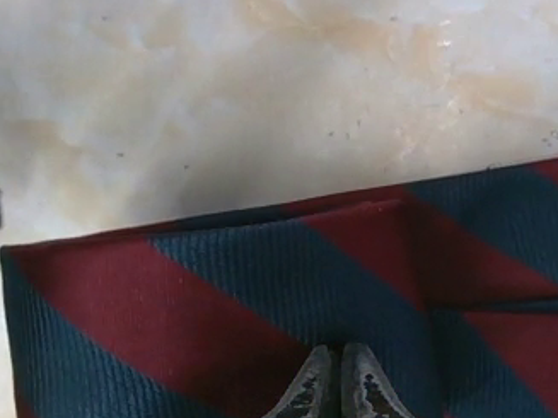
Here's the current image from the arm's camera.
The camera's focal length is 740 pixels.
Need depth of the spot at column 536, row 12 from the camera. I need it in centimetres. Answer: The z-distance from the camera to the spot at column 536, row 12 is 15.6 cm.
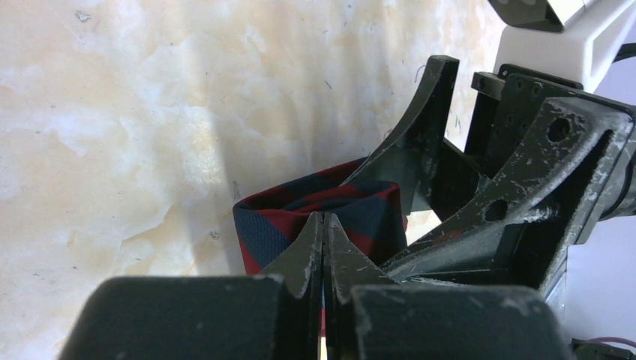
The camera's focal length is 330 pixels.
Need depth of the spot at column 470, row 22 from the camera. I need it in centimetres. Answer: The z-distance from the camera to the spot at column 470, row 22 is 32.2 cm.
